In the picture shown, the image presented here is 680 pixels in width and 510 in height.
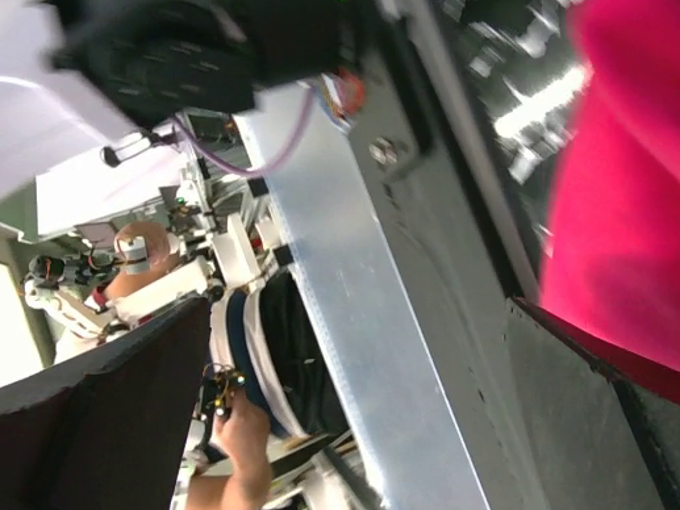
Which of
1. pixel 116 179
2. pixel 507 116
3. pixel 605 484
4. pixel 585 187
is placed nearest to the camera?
pixel 605 484

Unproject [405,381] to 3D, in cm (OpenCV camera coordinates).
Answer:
(5.8, 11.0, 45.0)

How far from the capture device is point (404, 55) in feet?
0.86

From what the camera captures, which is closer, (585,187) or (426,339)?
(585,187)

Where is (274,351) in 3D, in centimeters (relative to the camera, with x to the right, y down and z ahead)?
(-13.4, 19.8, 107.3)

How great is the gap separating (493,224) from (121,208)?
3.25 metres

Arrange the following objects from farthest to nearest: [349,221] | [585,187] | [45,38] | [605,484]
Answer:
1. [349,221]
2. [45,38]
3. [585,187]
4. [605,484]

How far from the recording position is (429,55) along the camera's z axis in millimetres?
247

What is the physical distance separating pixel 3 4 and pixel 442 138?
59.1 cm

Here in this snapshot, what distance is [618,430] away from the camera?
8.2cm

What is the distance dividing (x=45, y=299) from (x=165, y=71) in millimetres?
773

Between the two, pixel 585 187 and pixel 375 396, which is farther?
pixel 375 396

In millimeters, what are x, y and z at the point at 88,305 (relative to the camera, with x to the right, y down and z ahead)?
(-499, 100, 1042)

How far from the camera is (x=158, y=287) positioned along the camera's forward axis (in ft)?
3.42

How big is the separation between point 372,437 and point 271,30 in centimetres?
52.8

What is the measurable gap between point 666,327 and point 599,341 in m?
0.04

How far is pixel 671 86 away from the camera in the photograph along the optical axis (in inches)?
4.07

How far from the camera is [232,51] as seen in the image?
9.89 inches

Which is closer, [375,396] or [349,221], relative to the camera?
[349,221]

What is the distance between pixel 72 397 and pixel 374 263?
1.134ft

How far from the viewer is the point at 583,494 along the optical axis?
0.316ft

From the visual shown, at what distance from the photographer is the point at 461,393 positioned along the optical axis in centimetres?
34.4

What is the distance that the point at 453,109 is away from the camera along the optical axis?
9.57 inches
